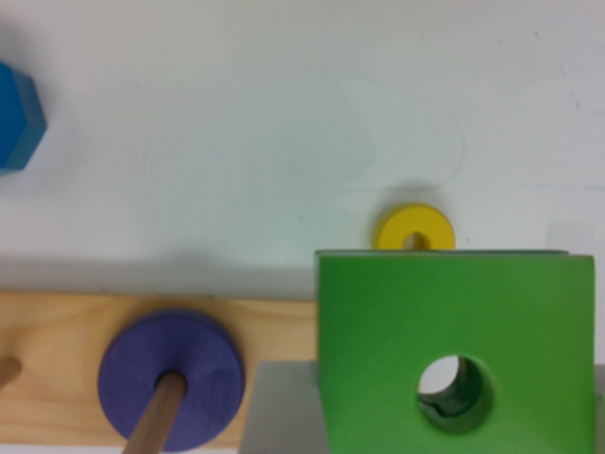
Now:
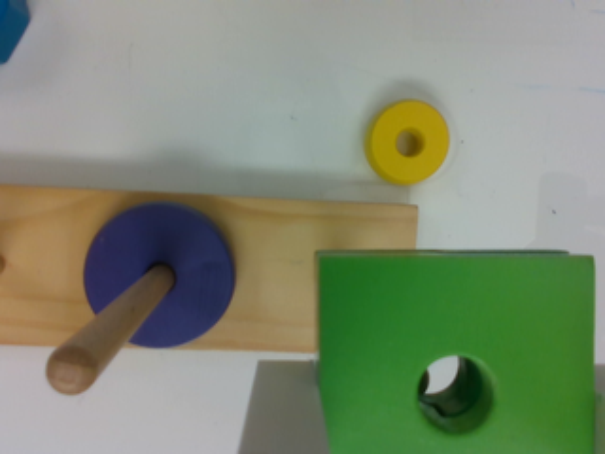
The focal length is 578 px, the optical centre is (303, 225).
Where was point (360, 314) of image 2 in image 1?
moved
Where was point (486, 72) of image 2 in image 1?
[491, 173]
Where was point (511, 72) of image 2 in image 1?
[515, 173]
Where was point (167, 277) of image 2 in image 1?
[180, 387]
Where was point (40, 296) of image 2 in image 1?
[55, 398]
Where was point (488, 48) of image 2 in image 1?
[492, 149]
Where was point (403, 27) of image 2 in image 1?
[409, 130]
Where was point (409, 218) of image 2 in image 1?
hidden
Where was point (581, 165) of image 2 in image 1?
hidden
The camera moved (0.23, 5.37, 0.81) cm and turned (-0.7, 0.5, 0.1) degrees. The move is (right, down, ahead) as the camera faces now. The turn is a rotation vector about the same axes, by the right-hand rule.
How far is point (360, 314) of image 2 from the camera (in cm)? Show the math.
Match in image 1: it moved, so can't triangulate
Depth ≈ 10.8 cm
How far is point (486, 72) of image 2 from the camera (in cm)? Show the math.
Match in image 1: (491, 173)
Lens distortion: small
Without the rotation = (491, 173) rotated by (0.7, -0.5, -0.1) degrees = (486, 166)
Shift in y = 166 − 72 = 94 px
Pixels from centre = 166 − 225 = -59 px
Depth = (focal length × move down − pixels from centre × move ahead) ÷ shift = (578 × 5.37 − (-59) × 0.81) ÷ 94 = (3103.86 − (-47.79)) ÷ 94 = 3151.65 ÷ 94 = 33.5 cm
